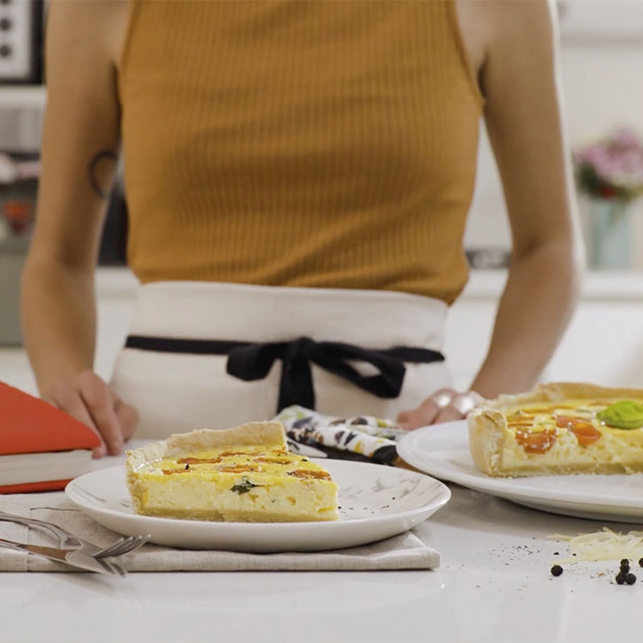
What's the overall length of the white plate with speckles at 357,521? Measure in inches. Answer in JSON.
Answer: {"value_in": 7.9}
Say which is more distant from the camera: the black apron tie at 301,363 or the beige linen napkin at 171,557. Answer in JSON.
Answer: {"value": "black apron tie"}
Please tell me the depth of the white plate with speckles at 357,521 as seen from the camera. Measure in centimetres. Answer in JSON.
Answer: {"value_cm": 93.1}
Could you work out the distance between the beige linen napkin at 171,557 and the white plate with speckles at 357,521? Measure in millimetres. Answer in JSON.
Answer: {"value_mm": 102}
